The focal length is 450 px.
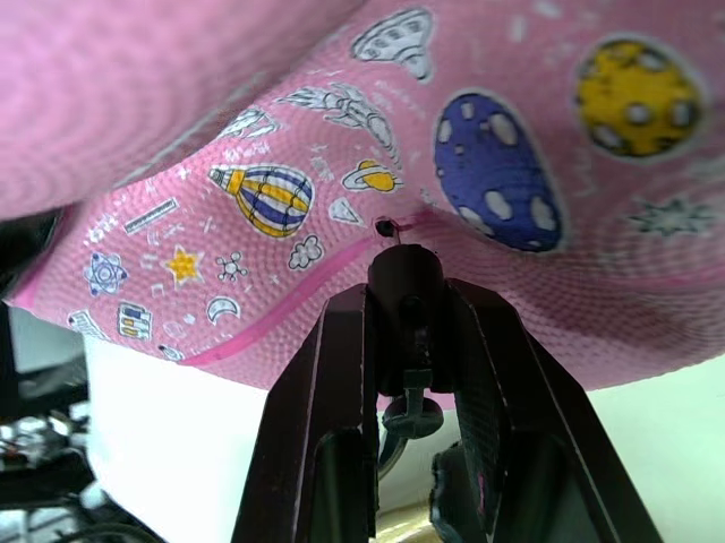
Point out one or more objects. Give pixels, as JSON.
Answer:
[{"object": "black needle fitting", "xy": [407, 298]}]

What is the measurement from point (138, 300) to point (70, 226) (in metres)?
0.03

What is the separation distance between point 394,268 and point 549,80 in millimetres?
46

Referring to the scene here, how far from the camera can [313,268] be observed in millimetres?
118

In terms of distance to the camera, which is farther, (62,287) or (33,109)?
(62,287)

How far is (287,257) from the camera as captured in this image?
0.12 meters

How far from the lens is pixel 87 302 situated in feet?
0.39

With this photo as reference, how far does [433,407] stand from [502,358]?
0.107ft

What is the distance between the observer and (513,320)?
7.6 centimetres

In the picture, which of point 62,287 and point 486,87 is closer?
point 486,87

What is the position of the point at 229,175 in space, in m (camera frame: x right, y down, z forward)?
(-0.034, -0.023, 0.115)

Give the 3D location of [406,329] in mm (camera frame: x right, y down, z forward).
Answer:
(9, 13, 86)

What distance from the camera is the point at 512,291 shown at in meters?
0.10

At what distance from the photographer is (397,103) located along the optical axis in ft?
0.26

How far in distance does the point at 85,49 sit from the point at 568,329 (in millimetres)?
100

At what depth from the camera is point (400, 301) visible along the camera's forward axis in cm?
8.7

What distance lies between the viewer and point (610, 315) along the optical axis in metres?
0.09
